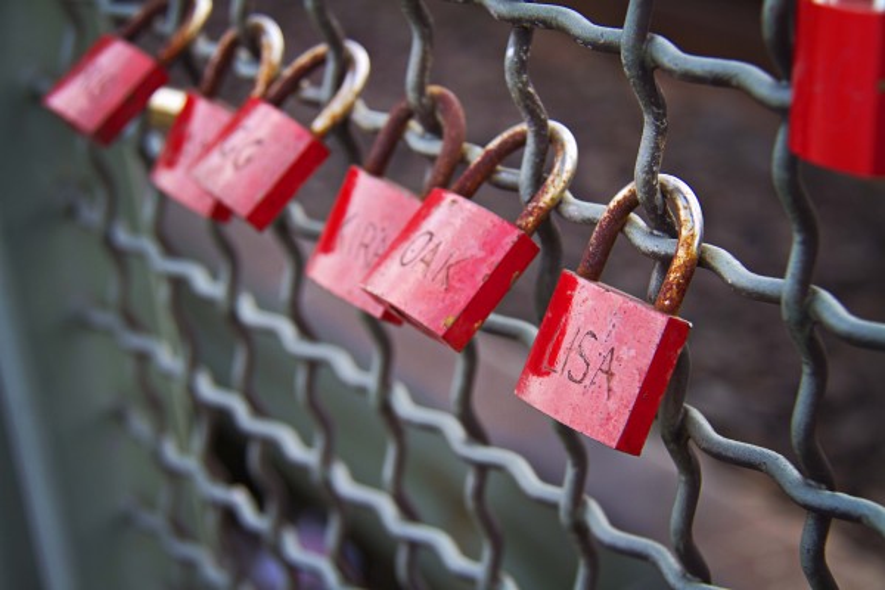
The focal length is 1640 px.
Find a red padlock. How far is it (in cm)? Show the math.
Position in the image: (614, 334)
Edges: (575, 428), (673, 177)
Size in the image = √((673 − 575)² + (428 − 177)²) = 269 px
Real size ≈ 6.7 cm
Depth = focal length × real size ÷ size in the image = 1640 × 6.7 ÷ 269 = 40.8 cm
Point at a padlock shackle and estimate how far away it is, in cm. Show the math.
Position in the image: (682, 250)
Edges: (587, 244), (702, 236)
Size in the image = √((702 − 587)² + (244 − 236)²) = 115 px
Real size ≈ 2.9 cm
Depth = focal length × real size ÷ size in the image = 1640 × 2.9 ÷ 115 = 41.4 cm
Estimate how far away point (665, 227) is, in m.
0.419
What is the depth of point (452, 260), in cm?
43.4
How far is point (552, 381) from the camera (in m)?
0.413
